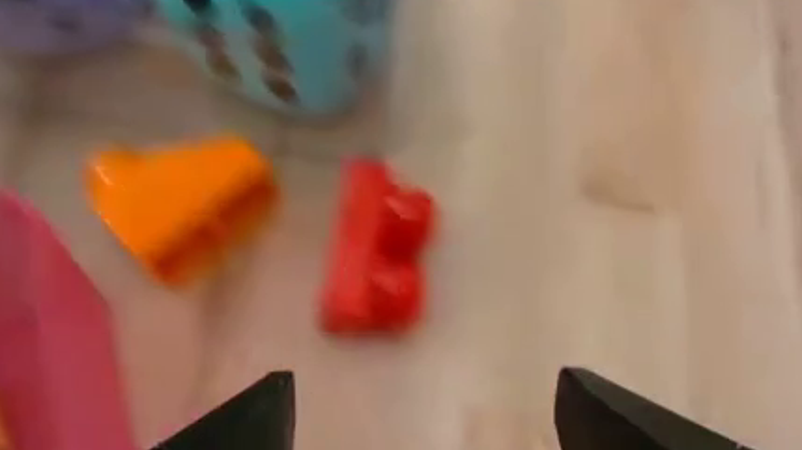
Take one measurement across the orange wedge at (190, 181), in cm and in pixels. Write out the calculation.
Physical size ≈ 6.0 cm
Edge pixels: (121, 242), (238, 140)
Apparent size = √((238 − 121)² + (242 − 140)²) = 155 px
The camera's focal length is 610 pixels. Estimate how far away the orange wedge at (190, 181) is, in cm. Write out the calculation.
Distance = focal length × physical size ÷ apparent size = 610 × 6.0 ÷ 155 = 23.6 cm
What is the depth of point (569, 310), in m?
0.24
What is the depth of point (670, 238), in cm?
25.3
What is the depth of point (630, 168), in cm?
26.5
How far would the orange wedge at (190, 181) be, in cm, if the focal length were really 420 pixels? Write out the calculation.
Distance = focal length × physical size ÷ apparent size = 420 × 6.0 ÷ 155 = 16.3 cm
